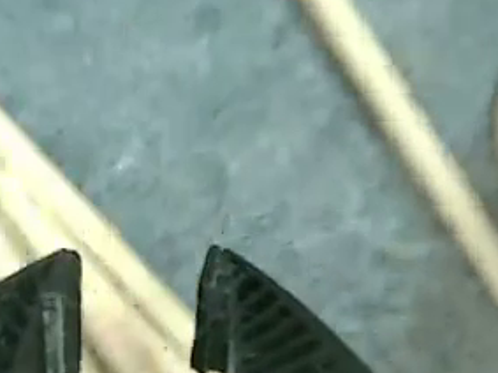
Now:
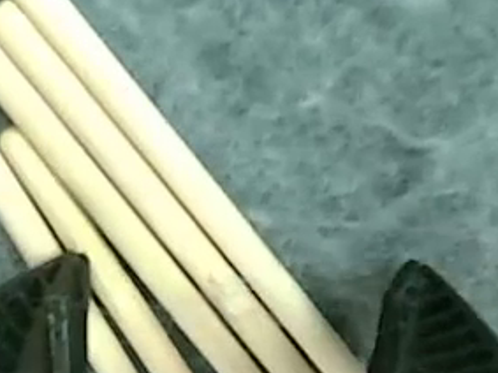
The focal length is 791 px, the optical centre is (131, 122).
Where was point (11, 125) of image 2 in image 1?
moved
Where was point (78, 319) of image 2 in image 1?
on the gripper
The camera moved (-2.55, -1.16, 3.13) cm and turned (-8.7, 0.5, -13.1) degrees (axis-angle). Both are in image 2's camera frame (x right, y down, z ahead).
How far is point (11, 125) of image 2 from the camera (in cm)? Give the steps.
In image 1: it moved, so can't triangulate
Depth ≈ 11.6 cm
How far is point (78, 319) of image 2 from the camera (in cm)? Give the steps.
In image 1: it moves with the camera, so can't triangulate
Depth ≈ 11.1 cm
